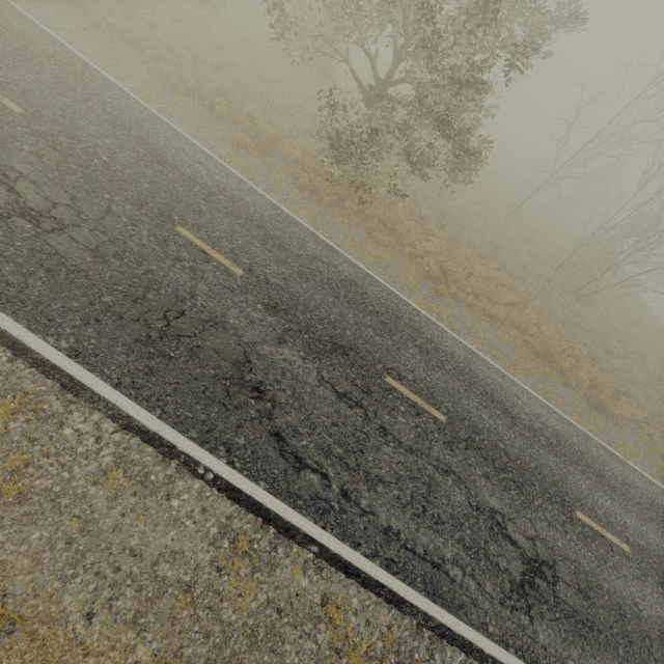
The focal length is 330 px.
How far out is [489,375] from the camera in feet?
33.3

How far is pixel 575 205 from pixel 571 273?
31.1 meters

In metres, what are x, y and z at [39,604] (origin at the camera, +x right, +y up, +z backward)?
(-3.15, -2.94, -3.59)

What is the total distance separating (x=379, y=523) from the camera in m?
5.72

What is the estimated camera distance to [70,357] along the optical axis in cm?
498

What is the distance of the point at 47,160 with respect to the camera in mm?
6797

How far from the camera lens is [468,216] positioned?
19.3 metres

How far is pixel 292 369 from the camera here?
666 cm

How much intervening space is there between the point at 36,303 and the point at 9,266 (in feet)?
2.68

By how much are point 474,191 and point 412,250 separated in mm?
13779

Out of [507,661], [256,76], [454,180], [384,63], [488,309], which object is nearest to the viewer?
[507,661]

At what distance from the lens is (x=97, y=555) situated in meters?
4.01

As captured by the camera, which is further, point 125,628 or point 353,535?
point 353,535

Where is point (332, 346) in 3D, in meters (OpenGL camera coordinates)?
(0.01, -0.32, -7.57)

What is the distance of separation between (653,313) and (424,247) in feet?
90.6

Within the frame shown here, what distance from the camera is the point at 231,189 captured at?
9.41m

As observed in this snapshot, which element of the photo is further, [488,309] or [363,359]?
[488,309]

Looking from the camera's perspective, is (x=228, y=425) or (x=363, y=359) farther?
(x=363, y=359)

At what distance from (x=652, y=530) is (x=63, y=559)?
44.6ft

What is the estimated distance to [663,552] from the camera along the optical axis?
897 cm

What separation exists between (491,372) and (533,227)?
20181mm

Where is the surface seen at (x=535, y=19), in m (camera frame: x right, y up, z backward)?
(6.98, 10.72, -11.38)

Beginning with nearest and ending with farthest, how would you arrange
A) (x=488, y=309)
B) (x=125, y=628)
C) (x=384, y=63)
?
(x=125, y=628) < (x=488, y=309) < (x=384, y=63)
